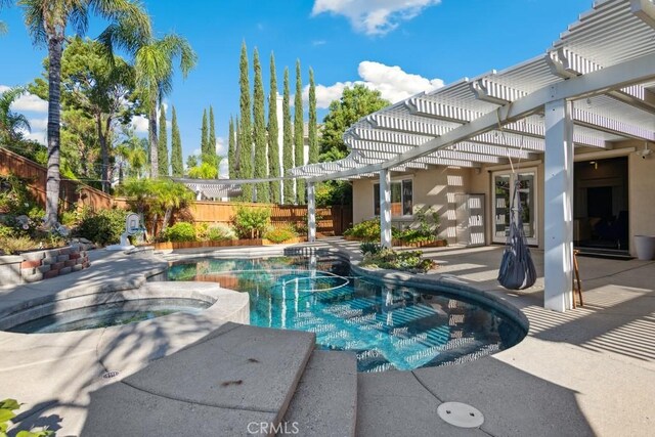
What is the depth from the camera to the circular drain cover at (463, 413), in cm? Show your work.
Opposite edges: (436, 408), (483, 421)
True span parallel to the image plane ≈ 33.0 cm
Apparent span = √((483 - 436)² + (421 - 408)²) = 49 px
Focal length ≈ 350 px
Distance = focal length · true span / apparent span = 350 · 33.0 / 49 = 235.7 cm
